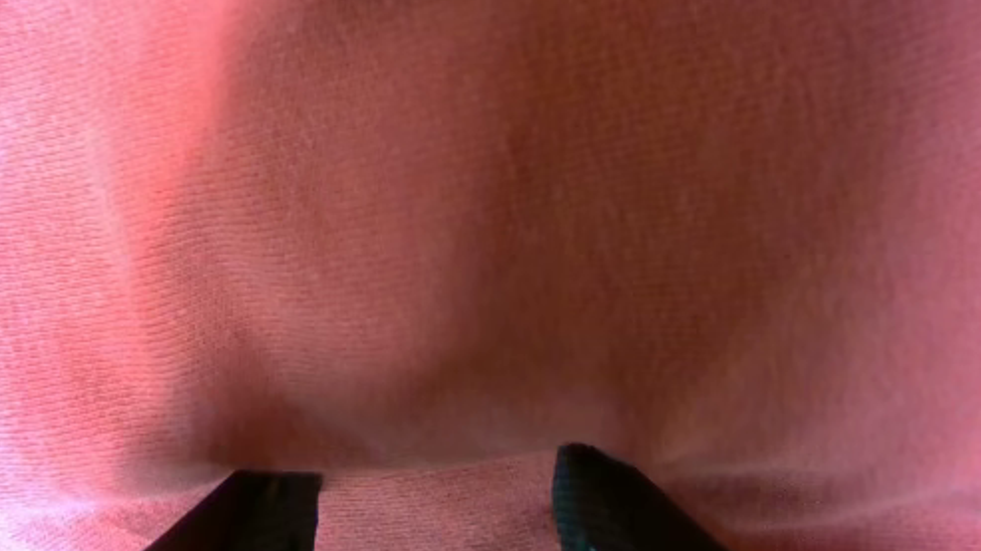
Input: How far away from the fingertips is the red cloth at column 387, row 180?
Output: About 4.5 centimeters
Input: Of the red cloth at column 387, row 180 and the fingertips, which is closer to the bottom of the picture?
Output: The fingertips
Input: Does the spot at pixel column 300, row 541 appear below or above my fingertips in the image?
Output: Below
